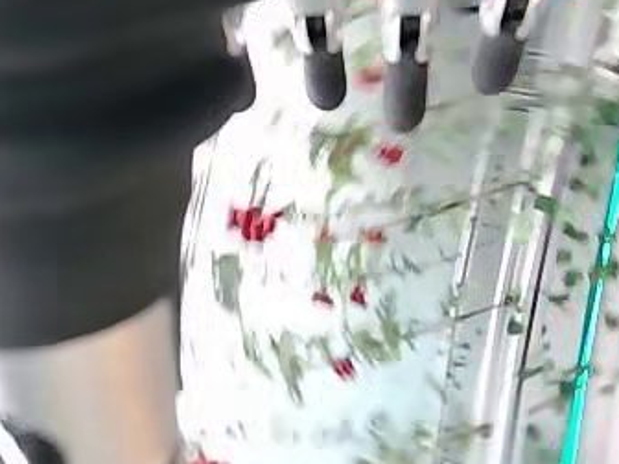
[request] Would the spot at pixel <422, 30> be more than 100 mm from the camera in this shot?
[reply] Yes.
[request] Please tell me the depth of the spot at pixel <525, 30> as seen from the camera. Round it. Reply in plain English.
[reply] Seen from the camera, the spot at pixel <525, 30> lies at a depth of 15 cm.
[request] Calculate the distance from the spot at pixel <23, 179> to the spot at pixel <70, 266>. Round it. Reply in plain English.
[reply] distance from the spot at pixel <23, 179> to the spot at pixel <70, 266> is roughly 3 cm
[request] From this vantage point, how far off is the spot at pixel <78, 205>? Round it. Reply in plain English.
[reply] Measured from the camera, the spot at pixel <78, 205> is 10 cm away.
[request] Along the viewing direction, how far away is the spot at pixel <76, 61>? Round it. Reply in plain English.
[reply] Measured from the camera, the spot at pixel <76, 61> is 8 cm away.
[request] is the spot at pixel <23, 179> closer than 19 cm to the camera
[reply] Yes.
